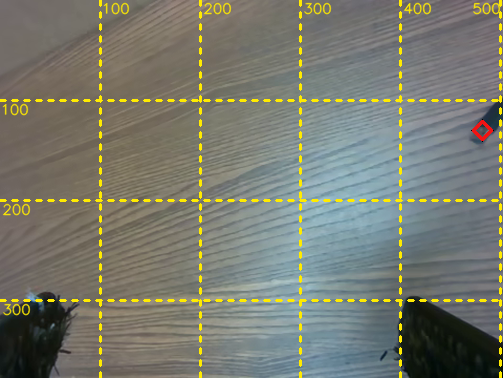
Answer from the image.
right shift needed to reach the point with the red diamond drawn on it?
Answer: yes
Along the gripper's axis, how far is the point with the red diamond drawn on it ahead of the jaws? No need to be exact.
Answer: approx. 22 centimetres
